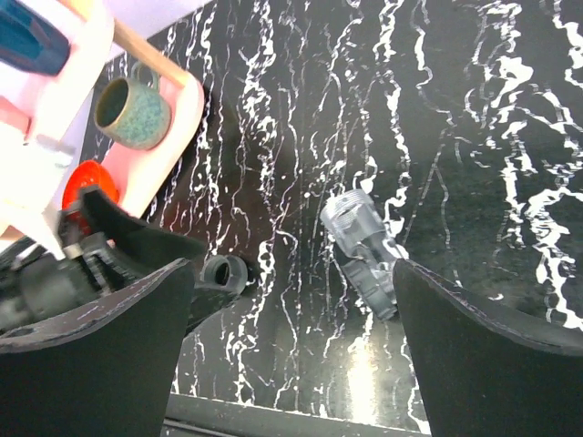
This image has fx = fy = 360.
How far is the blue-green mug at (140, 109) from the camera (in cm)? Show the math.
True size ~ 11.6 cm
Edge pixels: (105, 87), (168, 128)
Apparent size = sqrt((168 - 105)**2 + (128 - 87)**2) = 75 px
Depth = focal length * true size / apparent size = 360 * 11.6 / 75 = 55.7 cm
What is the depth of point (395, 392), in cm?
34.5
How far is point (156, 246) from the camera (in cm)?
33.6
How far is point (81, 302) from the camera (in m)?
0.244
